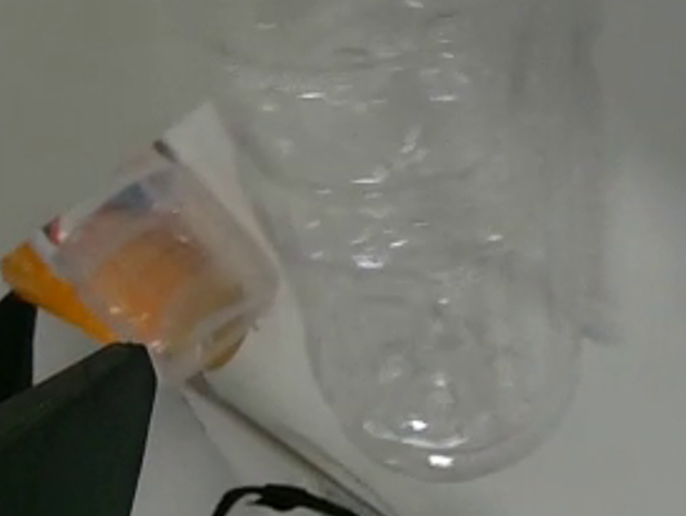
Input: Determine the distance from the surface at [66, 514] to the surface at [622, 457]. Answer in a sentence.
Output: From the surface at [66, 514] to the surface at [622, 457] it is 8 in.
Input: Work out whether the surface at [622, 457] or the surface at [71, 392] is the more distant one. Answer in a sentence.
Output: Between the surface at [622, 457] and the surface at [71, 392], the more distant from the lens is the surface at [622, 457].
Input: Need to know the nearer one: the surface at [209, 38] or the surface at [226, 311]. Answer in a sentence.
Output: Between the surface at [209, 38] and the surface at [226, 311], the one closer to the camera is the surface at [209, 38].
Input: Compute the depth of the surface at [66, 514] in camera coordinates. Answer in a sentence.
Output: The distance between the lens and the surface at [66, 514] is 5 in.
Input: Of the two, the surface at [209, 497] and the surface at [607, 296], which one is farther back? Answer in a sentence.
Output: Looking at the surface at [209, 497] and the surface at [607, 296], the one further back is the surface at [209, 497].
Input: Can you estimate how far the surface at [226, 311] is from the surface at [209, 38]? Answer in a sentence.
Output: The actual distance between the surface at [209, 38] and the surface at [226, 311] is close to 11 in.
